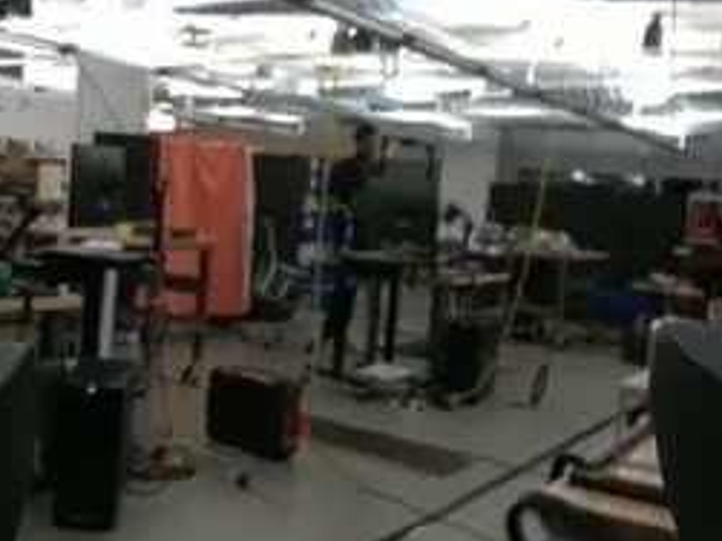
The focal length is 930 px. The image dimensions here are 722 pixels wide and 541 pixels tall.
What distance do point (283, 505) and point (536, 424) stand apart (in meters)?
2.053

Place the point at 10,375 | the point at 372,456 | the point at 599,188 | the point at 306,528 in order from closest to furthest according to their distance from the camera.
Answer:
the point at 10,375, the point at 306,528, the point at 372,456, the point at 599,188

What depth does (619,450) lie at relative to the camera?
86.47 inches

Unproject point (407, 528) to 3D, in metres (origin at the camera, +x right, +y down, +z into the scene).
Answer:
(0.171, 1.040, 3.904)

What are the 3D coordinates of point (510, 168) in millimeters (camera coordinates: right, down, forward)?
(919, -653, 6056)

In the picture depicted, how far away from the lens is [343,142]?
606.6 centimetres

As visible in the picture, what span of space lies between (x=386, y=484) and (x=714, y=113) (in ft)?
9.632

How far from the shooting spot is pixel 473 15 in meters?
5.652

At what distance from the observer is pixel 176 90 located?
596.2cm

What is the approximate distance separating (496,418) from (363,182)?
166.9cm

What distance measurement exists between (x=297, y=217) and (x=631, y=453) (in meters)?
4.228

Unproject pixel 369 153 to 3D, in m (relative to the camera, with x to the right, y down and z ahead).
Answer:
(0.039, -0.755, 6.052)

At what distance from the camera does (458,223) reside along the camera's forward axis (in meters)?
6.107

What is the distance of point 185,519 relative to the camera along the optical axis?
12.354ft

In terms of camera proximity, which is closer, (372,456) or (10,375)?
(10,375)

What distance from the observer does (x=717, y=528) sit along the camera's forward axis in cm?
9.6

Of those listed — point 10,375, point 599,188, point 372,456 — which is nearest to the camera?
point 10,375

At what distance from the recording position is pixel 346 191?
6107 mm

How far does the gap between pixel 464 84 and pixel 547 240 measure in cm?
109.9

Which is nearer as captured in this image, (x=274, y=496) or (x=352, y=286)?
(x=274, y=496)

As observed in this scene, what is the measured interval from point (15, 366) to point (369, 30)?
586.3cm

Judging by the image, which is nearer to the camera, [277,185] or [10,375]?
[10,375]

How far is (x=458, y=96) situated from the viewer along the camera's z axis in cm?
601.6
